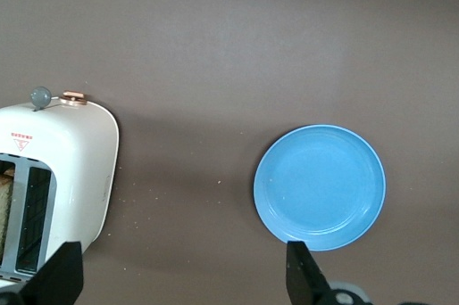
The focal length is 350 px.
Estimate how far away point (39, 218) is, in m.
0.416
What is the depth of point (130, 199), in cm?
55.1
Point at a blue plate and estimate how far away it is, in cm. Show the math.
Pixel: (321, 177)
Edges: (258, 167), (381, 205)
Size in the image = sqrt((381 - 258)^2 + (205 - 167)^2) = 129 px
Physical size: about 19.7 cm
Distance = focal length * physical size / size in the image = 350 * 19.7 / 129 = 53.4 cm
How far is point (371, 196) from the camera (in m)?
0.532
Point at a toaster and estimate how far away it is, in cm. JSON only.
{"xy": [58, 141], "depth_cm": 37.7}
